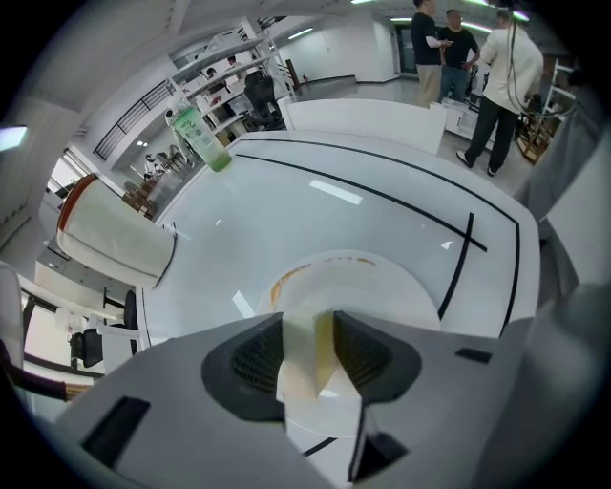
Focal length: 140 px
farther from camera: the point at (204, 287) or the point at (421, 226)? Answer in a sentence.
That's the point at (204, 287).

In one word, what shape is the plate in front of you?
Round

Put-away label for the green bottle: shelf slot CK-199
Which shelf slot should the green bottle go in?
CK-199

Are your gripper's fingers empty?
No, they're holding something

Give me the range from the camera to the point at (247, 223). Tell me briefly.
Somewhere near 7.8 inches.

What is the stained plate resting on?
The white tabletop

Estimate the distance from the camera to the green bottle near (200, 139). Tell me briefly.
9.5 inches.

